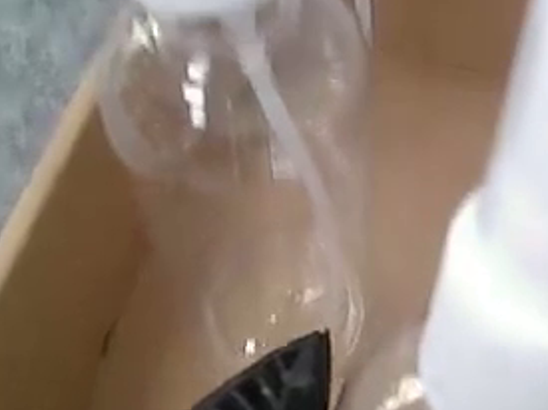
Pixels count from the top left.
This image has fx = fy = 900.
- please estimate depth for pixel <42, 104>
Answer in cm.
- 30 centimetres
- Estimate how far from the lens pixel <72, 253> is. Answer in cm.
- 22 centimetres
- Let me know the depth of pixel <303, 383>. Answer in cm.
- 12 centimetres
